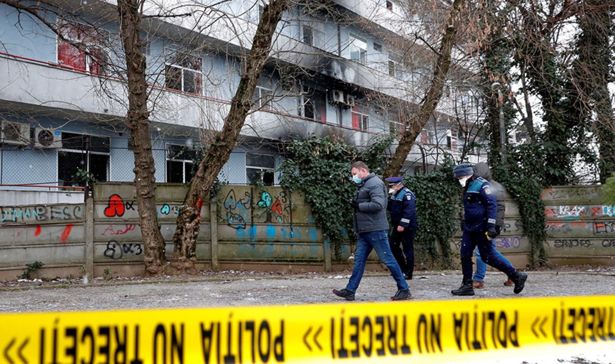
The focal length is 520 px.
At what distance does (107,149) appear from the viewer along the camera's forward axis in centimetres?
1576

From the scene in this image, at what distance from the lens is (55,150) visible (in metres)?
14.7

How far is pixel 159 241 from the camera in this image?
10.3m

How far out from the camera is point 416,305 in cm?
386

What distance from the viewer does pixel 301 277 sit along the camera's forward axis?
10110mm

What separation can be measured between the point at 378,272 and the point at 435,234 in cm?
186

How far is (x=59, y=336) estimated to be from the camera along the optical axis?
306 centimetres

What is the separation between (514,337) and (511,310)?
0.69ft

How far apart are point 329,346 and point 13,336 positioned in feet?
6.49

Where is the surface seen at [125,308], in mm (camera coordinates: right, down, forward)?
(-2317, 1604, 6534)

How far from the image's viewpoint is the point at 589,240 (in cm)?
1240

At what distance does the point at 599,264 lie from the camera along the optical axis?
12.4 meters

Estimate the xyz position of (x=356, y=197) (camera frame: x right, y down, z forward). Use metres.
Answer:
(0.64, 0.21, 6.77)

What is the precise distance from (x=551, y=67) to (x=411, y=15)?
4.72m

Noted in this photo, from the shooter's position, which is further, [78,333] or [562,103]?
[562,103]

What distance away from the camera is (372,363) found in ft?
11.8

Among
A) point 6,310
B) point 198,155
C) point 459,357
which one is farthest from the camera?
point 198,155

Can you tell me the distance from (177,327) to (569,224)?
11.7 metres

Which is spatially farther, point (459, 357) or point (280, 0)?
point (280, 0)

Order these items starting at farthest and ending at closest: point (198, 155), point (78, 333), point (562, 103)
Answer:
point (562, 103), point (198, 155), point (78, 333)

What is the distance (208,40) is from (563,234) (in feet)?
32.0

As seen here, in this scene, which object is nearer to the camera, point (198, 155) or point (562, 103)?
point (198, 155)

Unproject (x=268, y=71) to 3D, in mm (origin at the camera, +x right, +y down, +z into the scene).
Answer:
(-1530, -4323, 20125)
